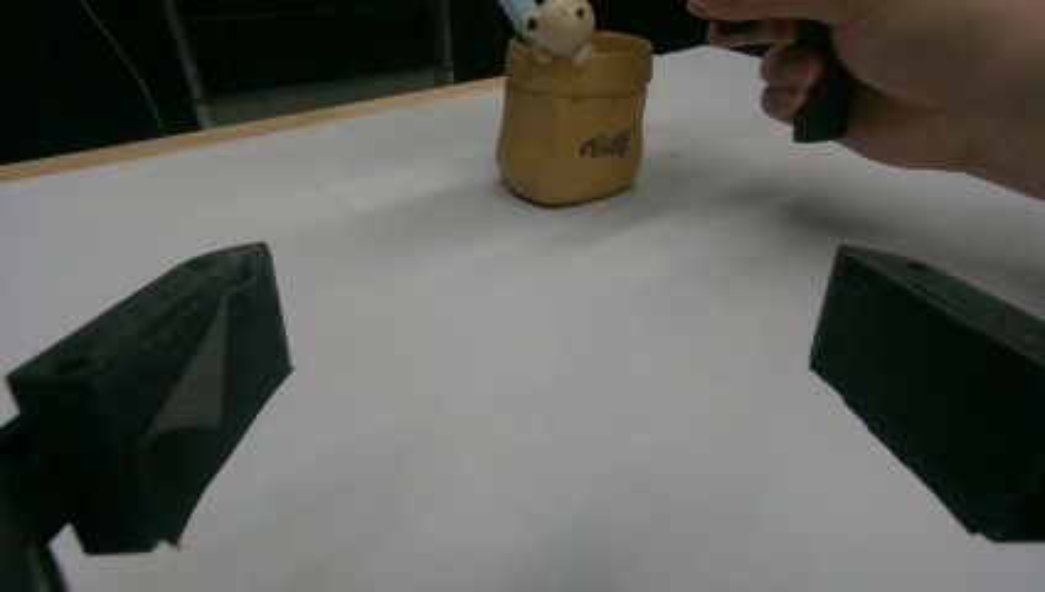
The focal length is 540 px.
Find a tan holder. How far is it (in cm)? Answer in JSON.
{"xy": [573, 117], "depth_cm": 26.6}
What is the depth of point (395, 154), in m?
0.359
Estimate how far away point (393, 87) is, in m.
1.696
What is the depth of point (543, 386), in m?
0.186
